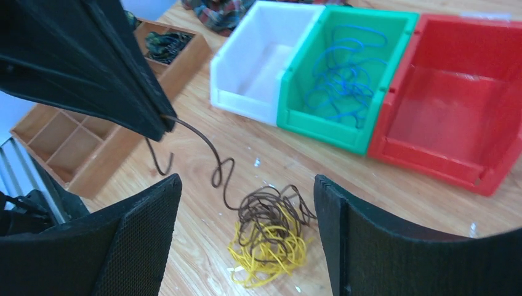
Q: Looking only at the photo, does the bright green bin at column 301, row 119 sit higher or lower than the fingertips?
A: In the photo, the bright green bin at column 301, row 119 appears higher than the fingertips.
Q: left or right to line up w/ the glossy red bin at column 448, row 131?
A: Right for the glossy red bin at column 448, row 131.
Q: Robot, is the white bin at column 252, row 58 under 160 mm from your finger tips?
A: No.
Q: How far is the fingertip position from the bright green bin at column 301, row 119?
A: approx 8.1 in
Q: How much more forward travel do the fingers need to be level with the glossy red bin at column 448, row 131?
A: 5.5 in forward.
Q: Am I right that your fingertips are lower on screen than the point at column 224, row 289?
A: No.
